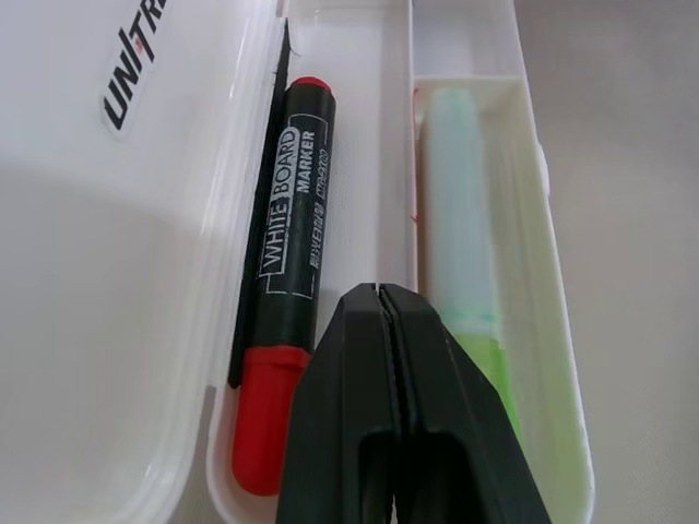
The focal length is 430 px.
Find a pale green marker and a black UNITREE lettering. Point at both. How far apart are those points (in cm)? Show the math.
Pale green marker: pixel (457, 221), depth ≈ 12.7 cm
Black UNITREE lettering: pixel (137, 38), depth ≈ 9.2 cm
Gap across the image ≈ 8.6 cm
Depth gap = 12.7 - 9.2 = 3.5 cm
Distance = √(gap across the image² + depth gap²) = √(8.6² + 3.5²) = 9.3 cm
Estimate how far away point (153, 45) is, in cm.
9.6
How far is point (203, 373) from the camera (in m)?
0.109
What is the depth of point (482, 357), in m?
0.108
